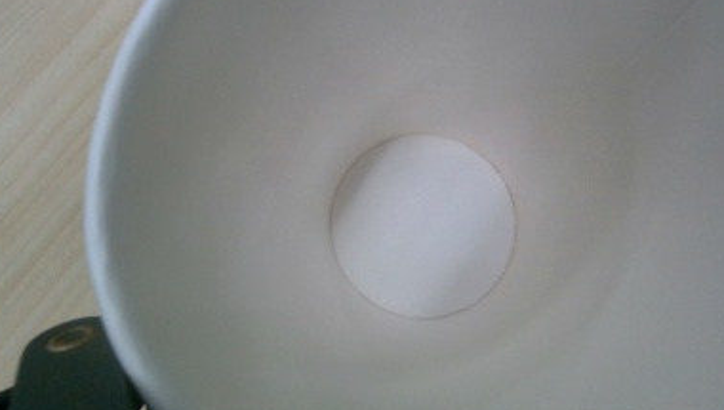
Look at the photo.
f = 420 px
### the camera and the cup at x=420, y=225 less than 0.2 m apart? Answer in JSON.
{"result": true}

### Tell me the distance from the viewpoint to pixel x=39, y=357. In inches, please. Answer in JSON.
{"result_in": 2.3}

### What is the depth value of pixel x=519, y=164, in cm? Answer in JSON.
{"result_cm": 11.1}

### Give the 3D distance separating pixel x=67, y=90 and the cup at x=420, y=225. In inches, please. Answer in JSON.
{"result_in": 5.5}

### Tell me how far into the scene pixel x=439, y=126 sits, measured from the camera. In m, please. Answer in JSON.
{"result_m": 0.120}

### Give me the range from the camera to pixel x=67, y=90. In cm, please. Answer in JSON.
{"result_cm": 15.7}

